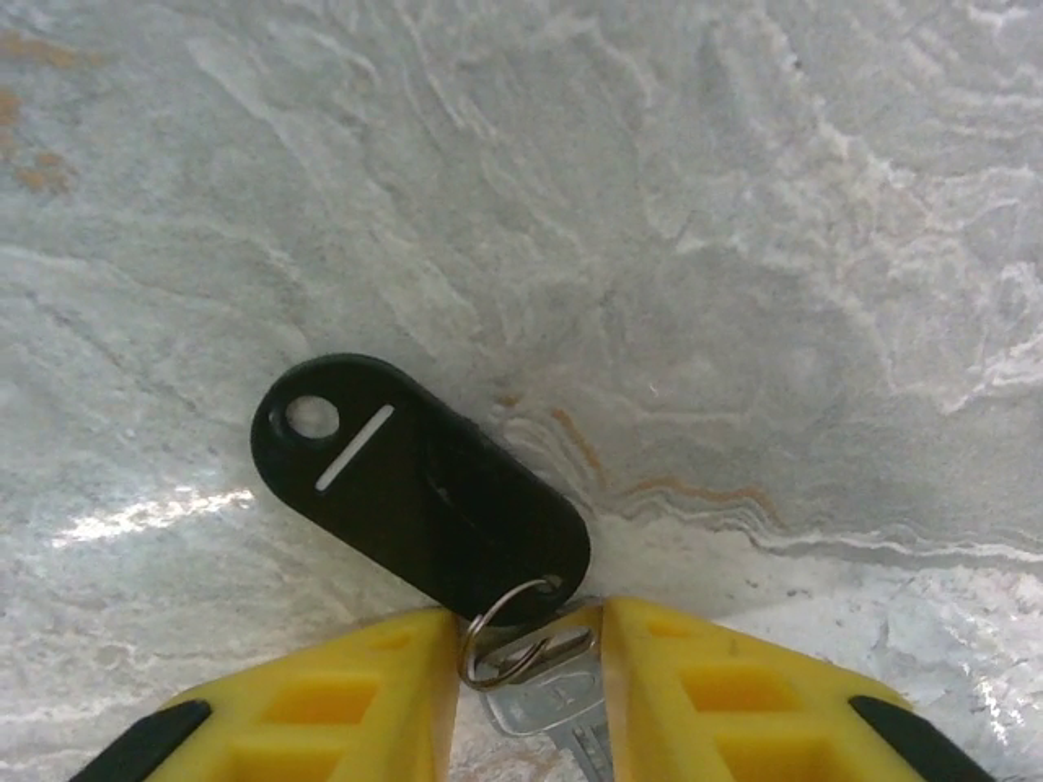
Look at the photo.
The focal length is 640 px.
the black oval tag located at (421, 491) major axis length = 48 mm
width of the black oval tag located at (421, 491) = 23 mm
measured distance the silver key located at (553, 706) to the black oval tag located at (421, 491) = 45 mm
